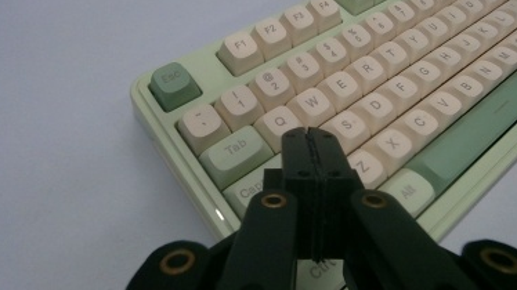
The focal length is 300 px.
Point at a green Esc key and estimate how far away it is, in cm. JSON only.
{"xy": [174, 87], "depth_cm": 13.5}
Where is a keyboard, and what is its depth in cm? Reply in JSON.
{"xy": [412, 62], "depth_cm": 16.6}
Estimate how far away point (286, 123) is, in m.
0.134
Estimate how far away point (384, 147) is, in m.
0.130
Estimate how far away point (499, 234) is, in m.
0.140
